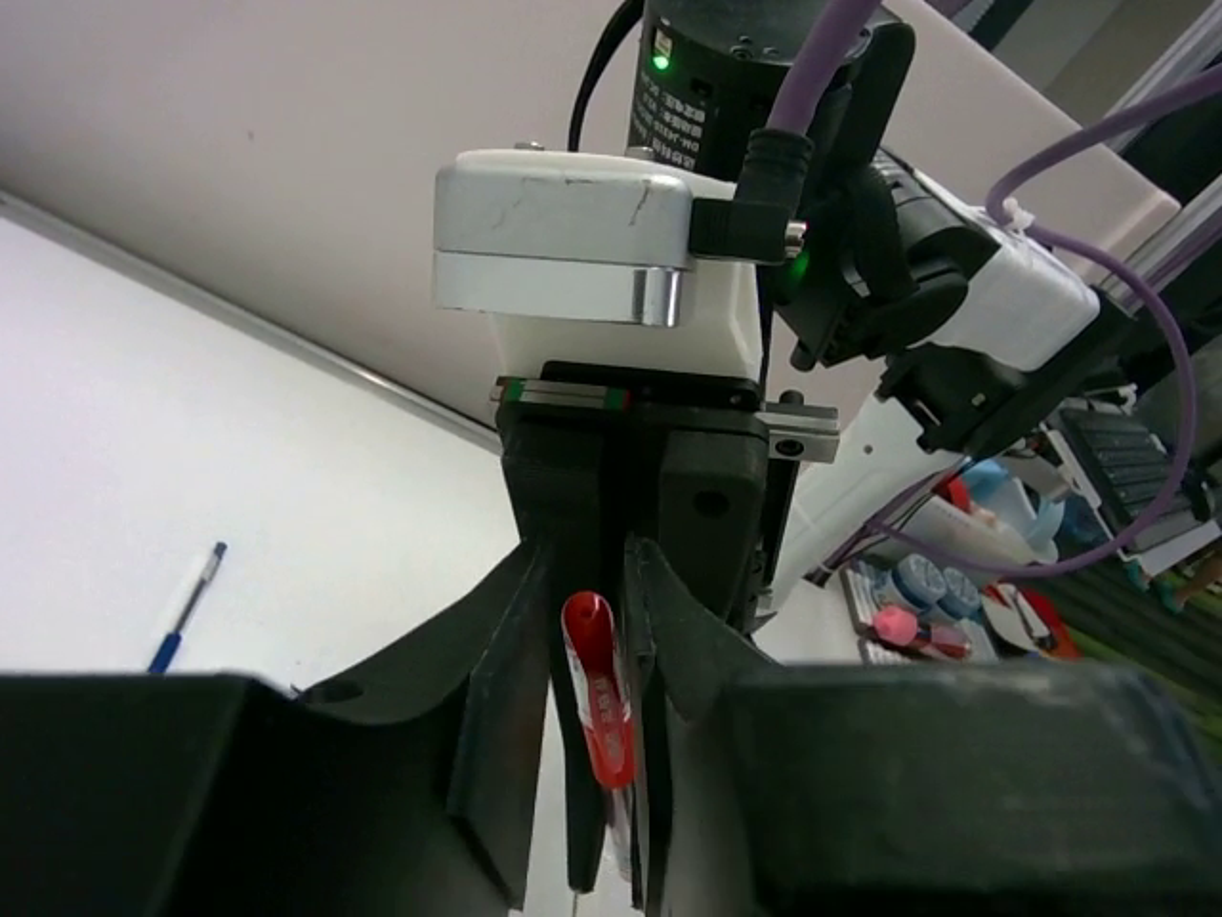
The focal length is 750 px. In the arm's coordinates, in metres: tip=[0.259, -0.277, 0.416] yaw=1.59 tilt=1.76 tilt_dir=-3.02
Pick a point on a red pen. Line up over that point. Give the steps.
Red pen: pixel (592, 677)
Where the gripper would land: below the image
Gap right in the image ≈ 0.009 m
Gap up in the image ≈ -0.018 m (as if seen from straight overhead; perspective puts the point's pixel above the landing spot)
Image right, in the arm's axes = (cos(yaw), sin(yaw)) = (cos(1.59), sin(1.59)) = (-0.019, 1.000)
Image up, in the arm's axes = (-sin(yaw), cos(yaw)) = (-1.000, -0.019)
Move = gap right · image right + gap up · image up = 0.009 · (-0.019, 1.000) + (-0.018) · (-1.000, -0.019) = (0.018, 0.009) m
Goal = tip + move = (0.259, -0.277) + (0.018, 0.009) = (0.277, -0.268) m
Length of the move = √(0.018² + 0.009²) = 0.02012 m
Already lined up (within 0.02 m)? 0.02012 ≥ 0.02, so no
